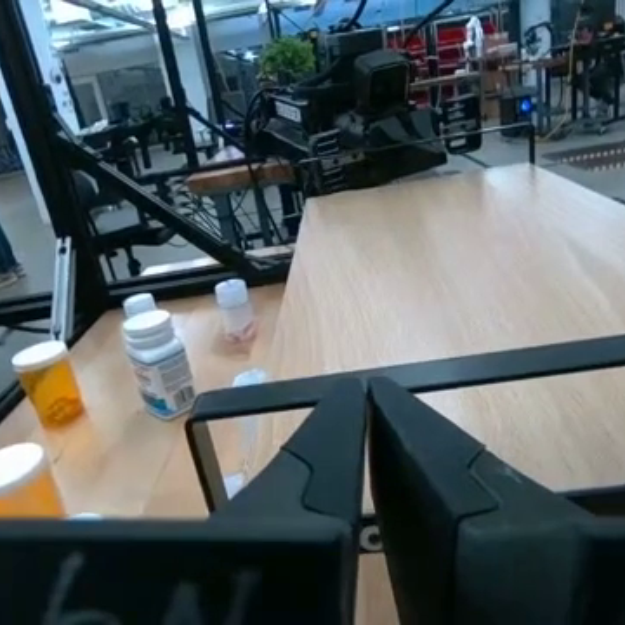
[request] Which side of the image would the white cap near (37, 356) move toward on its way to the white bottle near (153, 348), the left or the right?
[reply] Right
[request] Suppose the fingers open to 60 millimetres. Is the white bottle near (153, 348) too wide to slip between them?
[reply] No
